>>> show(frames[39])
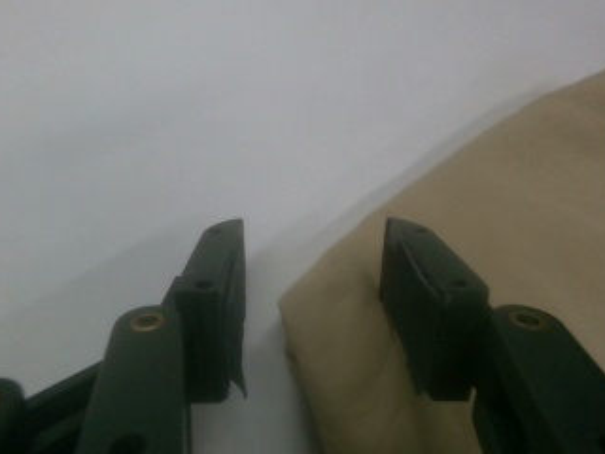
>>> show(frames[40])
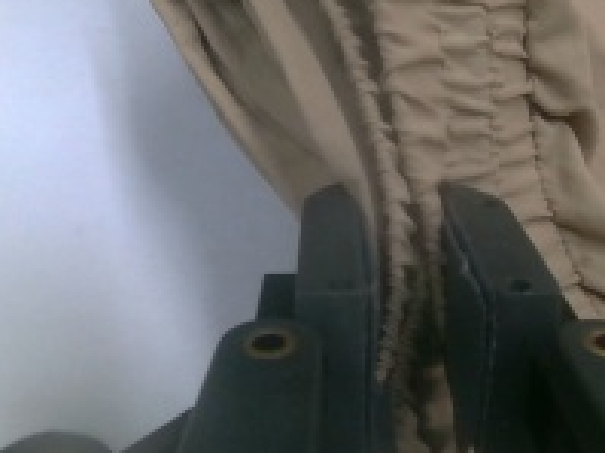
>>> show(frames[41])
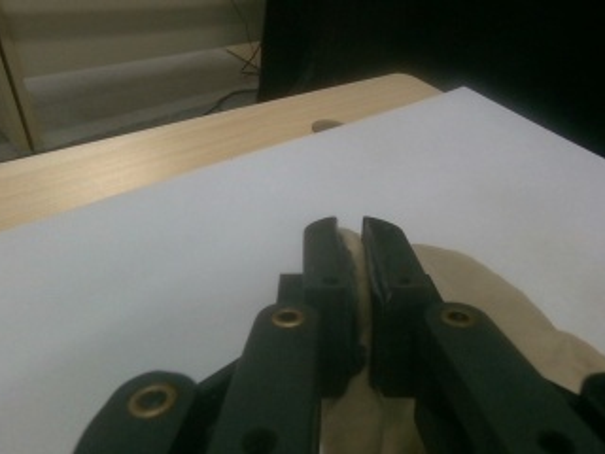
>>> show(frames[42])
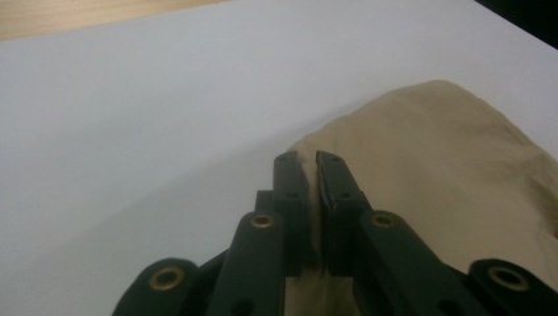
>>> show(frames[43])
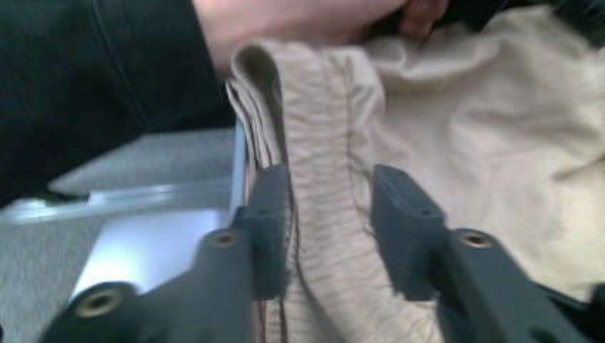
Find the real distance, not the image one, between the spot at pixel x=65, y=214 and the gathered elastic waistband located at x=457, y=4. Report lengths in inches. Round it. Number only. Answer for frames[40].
4
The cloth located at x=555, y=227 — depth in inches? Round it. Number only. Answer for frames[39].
6
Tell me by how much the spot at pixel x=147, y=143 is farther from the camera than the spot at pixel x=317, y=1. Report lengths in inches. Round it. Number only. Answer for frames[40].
2
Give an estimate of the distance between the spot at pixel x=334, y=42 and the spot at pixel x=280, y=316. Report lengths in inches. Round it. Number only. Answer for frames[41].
57
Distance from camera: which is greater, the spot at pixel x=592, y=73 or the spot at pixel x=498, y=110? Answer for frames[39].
spot at pixel x=592, y=73
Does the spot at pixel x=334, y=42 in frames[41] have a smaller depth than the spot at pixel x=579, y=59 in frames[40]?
nope
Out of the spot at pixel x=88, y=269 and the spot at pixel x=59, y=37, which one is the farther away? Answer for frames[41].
spot at pixel x=59, y=37
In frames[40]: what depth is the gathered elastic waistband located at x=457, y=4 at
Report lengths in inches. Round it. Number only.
5
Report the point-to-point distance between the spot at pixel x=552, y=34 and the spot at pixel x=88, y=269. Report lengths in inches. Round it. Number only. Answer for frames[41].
41
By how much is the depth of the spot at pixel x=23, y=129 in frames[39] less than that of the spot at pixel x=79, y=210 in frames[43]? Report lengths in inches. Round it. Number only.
38
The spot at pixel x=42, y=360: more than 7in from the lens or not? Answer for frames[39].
nope
